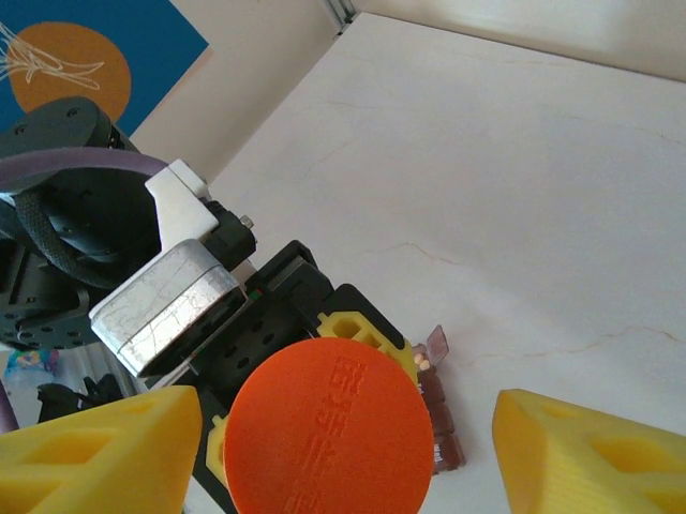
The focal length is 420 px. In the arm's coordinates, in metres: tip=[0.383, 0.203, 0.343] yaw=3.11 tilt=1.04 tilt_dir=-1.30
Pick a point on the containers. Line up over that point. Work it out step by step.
Containers: at (442, 429)
Where the gripper would land: (358, 411)
Gap right in the picture ≈ -0.062 m, ignoring height (the point only appears right of the landing spot because of the viewpoint)
Gap up in the picture ≈ 0.030 m, ignoring height (the point only appears below the landing spot because of the viewpoint)
Picture right, in the arm's axes = (cos(yaw), sin(yaw)) = (cos(3.11), sin(3.11)) = (-1.000, 0.032)
Picture up, in the arm's axes = (-sin(yaw), cos(yaw)) = (-0.032, -1.000)
Move = gap right · picture right + gap up · picture up = -0.062 · (-1.000, 0.032) + 0.030 · (-0.032, -1.000) = (0.061, -0.032) m
Goal = tip + move = (0.383, 0.203) + (0.061, -0.032) = (0.444, 0.171) m
Length of the move = √(0.061² + (-0.032)²) = 0.069 m
Lined up before the move (within 0.02 m)? 0.069 ≥ 0.02, so no
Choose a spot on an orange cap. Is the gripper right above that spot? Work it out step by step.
Orange cap: at (330, 429)
Where the gripper would land: (358, 411)
Gap right in the picture ≈ -0.006 m
Gap up in the picture ≈ -0.003 m
Picture right, in the arm's axes = (cos(yaw), sin(yaw)) = (cos(3.11), sin(3.11)) = (-1.000, 0.032)
Picture up, in the arm's axes = (-sin(yaw), cos(yaw)) = (-0.032, -1.000)
Move = gap right · picture right + gap up · picture up = -0.006 · (-1.000, 0.032) + (-0.003) · (-0.032, -1.000) = (0.006, 0.003) m
Goal = tip + move = (0.383, 0.203) + (0.006, 0.003) = (0.389, 0.206) m
Length of the move = √(0.006² + 0.003²) = 0.007 m
Lined up (within 0.02 m)? 0.007 < 0.02, so yes
